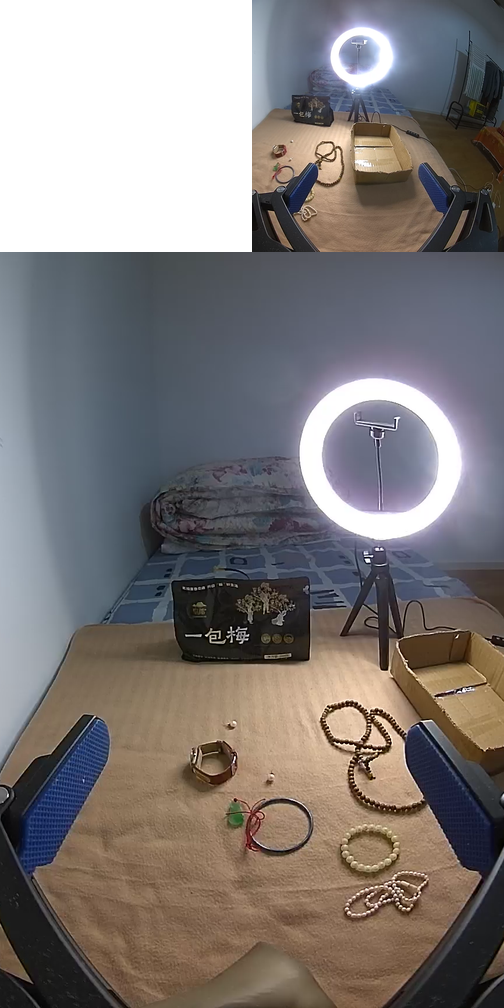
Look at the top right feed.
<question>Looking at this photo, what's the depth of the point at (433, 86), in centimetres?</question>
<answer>180.5 centimetres.</answer>
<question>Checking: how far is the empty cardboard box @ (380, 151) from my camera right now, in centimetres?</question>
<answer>43.9 centimetres.</answer>
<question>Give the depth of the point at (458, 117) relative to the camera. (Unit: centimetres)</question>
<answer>204.5 centimetres.</answer>
